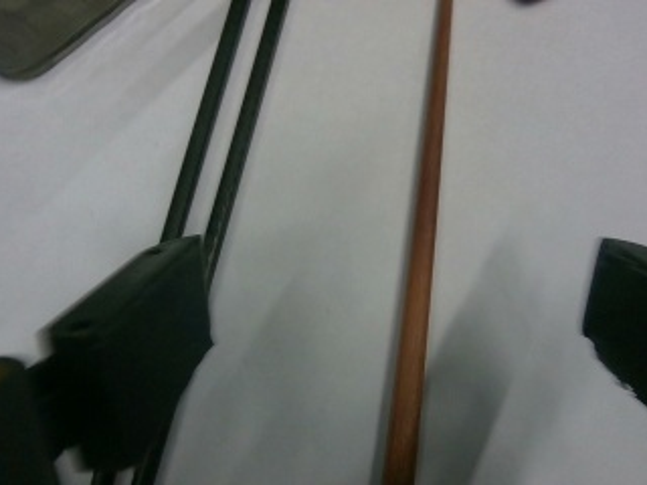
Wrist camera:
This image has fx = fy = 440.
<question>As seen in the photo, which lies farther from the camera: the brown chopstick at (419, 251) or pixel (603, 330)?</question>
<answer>The brown chopstick at (419, 251).</answer>
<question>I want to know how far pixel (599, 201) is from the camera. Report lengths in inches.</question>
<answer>5.5 in.</answer>
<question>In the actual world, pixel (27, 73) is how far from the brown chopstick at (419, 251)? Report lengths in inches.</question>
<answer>5.4 in.</answer>
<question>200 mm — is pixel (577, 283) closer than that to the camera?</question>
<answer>Yes.</answer>
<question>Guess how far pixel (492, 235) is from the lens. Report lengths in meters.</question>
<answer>0.134 m.</answer>
